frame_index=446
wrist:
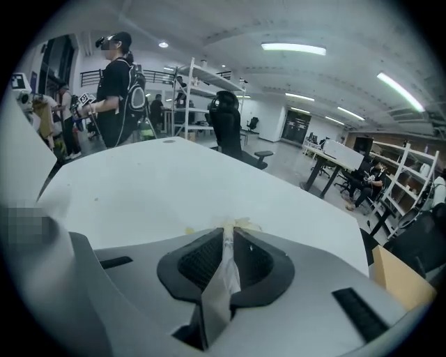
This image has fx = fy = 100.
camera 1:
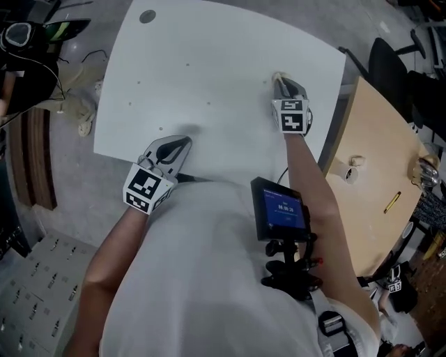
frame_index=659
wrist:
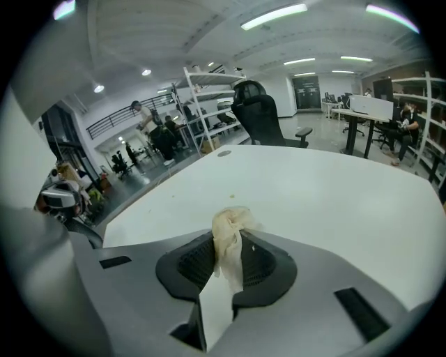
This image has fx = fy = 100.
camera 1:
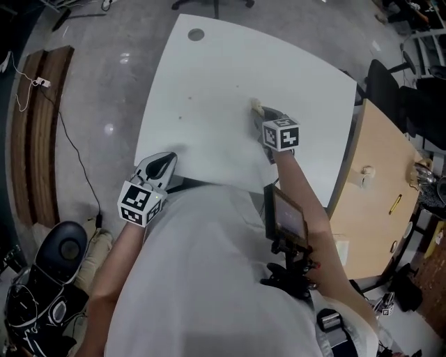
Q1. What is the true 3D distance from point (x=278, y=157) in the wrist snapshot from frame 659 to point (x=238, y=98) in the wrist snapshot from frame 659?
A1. 0.690 m

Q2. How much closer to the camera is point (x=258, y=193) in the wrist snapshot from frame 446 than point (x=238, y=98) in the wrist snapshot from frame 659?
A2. 0.488 m

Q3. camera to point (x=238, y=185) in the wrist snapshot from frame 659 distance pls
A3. 0.221 m

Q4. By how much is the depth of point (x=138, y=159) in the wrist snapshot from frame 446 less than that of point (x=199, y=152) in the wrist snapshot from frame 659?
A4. 2.246 m

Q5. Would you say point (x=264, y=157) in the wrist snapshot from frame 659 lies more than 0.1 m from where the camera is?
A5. yes

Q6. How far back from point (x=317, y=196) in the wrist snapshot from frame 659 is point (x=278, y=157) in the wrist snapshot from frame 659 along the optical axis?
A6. 0.128 m

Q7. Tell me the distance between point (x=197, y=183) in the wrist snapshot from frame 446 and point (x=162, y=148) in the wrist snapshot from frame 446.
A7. 0.267 m

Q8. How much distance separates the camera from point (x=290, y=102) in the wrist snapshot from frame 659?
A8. 4.368 m

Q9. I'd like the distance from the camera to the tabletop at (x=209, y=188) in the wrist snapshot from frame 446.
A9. 0.193 m

